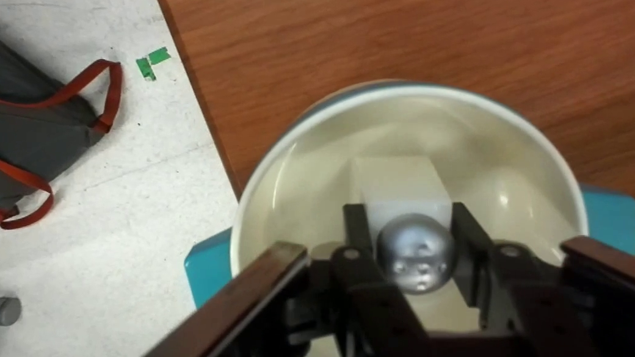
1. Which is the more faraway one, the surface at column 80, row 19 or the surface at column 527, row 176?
the surface at column 80, row 19
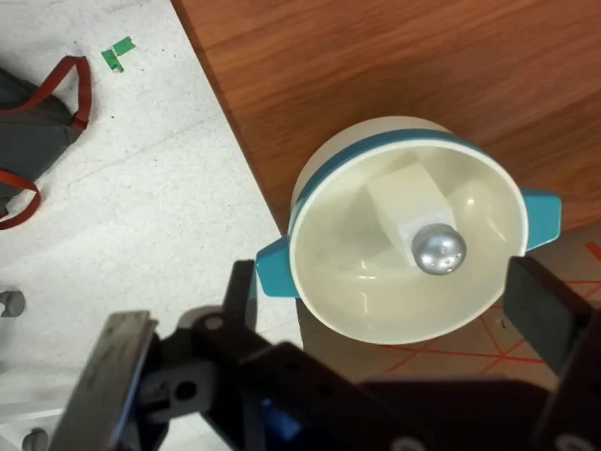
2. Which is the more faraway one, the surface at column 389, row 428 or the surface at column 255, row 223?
the surface at column 255, row 223
